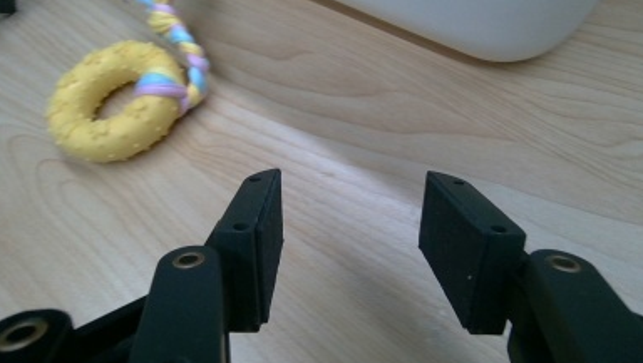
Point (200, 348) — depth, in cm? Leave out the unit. 5
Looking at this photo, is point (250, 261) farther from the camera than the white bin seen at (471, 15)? nope
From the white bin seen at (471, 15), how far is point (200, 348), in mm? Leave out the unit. 159
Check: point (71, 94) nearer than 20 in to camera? yep
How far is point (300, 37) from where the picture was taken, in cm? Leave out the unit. 20
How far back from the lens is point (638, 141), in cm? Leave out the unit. 15
